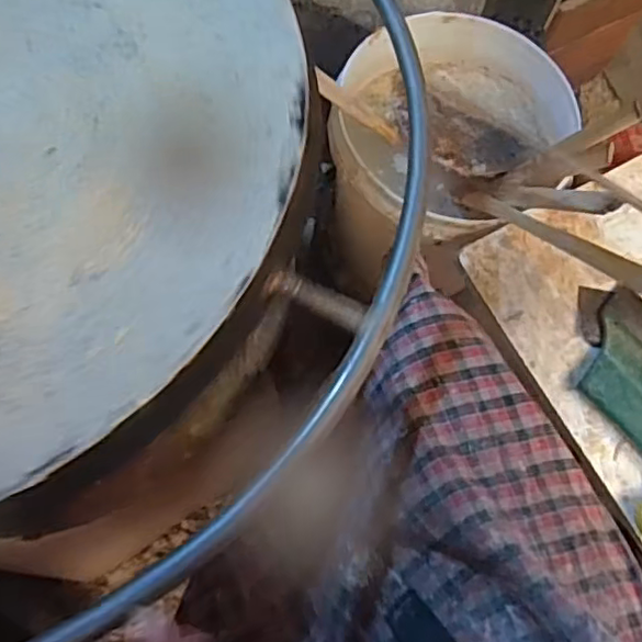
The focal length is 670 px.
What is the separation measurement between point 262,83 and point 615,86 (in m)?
1.308

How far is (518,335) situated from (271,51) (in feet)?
1.166

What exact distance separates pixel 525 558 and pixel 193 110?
40.5cm

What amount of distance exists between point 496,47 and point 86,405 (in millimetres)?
650

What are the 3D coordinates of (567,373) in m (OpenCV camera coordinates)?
(0.242, 0.046, 0.650)

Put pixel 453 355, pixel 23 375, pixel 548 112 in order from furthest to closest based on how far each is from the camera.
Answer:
1. pixel 548 112
2. pixel 453 355
3. pixel 23 375

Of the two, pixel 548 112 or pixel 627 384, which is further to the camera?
pixel 548 112

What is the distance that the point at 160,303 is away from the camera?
466mm

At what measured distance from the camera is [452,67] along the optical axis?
0.853 metres

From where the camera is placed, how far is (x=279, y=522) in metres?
0.714

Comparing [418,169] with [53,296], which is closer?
[53,296]

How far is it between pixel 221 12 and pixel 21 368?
31.9 centimetres

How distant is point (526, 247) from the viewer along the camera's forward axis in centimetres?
68.1

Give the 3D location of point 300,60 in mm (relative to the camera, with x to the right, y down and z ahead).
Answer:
(-16, -215, 526)

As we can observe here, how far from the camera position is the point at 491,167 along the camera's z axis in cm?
79.6

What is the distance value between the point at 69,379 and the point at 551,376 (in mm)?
431

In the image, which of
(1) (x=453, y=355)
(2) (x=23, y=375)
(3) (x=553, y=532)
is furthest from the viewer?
(1) (x=453, y=355)

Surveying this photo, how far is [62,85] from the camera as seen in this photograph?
51.2 centimetres

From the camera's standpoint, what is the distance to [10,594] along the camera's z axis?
1.121 metres

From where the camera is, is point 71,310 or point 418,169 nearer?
point 71,310

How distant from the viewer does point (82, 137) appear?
498mm

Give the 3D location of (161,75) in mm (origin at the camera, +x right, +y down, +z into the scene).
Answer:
(-124, -197, 519)

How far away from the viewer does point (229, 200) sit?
1.602 ft
